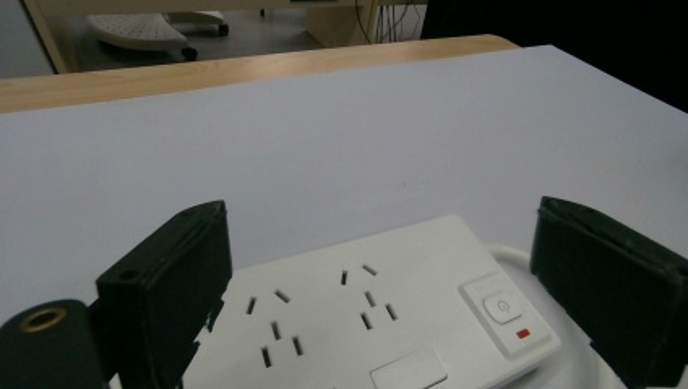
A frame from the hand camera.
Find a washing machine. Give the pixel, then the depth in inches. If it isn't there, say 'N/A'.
N/A
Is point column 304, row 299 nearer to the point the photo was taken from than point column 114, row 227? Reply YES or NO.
YES
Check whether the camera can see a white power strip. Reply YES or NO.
YES
